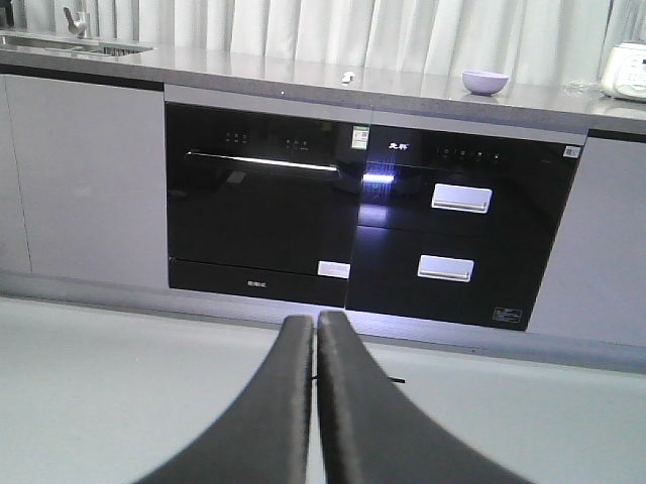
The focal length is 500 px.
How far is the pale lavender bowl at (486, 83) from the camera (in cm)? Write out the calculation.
True size ~ 11.7 cm
Opposite edges: (463, 81), (505, 85)
Size in pixels = sqrt((505 - 463)**2 + (85 - 81)**2) = 42 px
Depth = focal length * true size / size in pixels = 500 * 11.7 / 42 = 139.3 cm
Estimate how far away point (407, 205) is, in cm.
149.0
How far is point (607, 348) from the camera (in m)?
1.636
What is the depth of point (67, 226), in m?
1.594
